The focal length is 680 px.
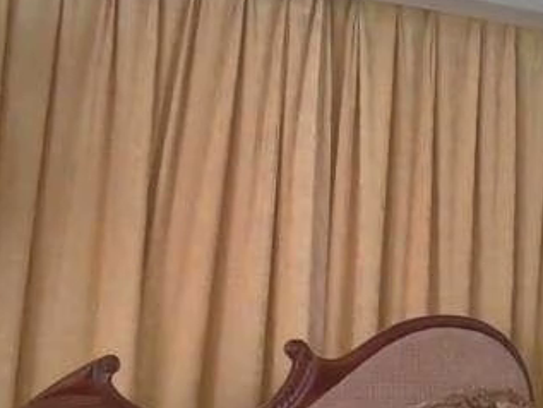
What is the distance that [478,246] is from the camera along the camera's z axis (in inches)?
110.96

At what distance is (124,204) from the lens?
8.167ft

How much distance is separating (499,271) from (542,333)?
0.347 metres

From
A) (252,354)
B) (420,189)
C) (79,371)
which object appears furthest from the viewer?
(420,189)

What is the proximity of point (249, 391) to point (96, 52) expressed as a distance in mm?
1383

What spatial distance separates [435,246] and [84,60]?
155.2cm

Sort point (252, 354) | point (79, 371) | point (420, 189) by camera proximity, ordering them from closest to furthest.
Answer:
point (79, 371) → point (252, 354) → point (420, 189)

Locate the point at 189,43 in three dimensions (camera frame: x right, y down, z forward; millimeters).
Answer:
(-314, -605, 2666)

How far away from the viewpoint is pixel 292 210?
2.624 meters

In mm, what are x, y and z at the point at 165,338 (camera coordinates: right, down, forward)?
(-395, 500, 2476)

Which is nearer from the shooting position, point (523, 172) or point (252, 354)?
point (252, 354)

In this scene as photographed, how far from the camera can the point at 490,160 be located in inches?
113.49

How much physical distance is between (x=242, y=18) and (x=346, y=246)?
0.977 meters

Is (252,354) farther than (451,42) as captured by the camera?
No

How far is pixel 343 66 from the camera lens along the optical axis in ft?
9.249

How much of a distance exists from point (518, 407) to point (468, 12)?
1.746 m

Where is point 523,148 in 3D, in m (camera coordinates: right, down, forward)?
(1.076, -0.234, 2.926)

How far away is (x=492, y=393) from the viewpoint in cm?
186.7

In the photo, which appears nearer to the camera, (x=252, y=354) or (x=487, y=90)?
(x=252, y=354)

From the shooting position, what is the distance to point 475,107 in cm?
291.4

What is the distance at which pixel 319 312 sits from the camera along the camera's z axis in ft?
8.476

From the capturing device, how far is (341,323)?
2643 mm

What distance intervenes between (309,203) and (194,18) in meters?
0.834
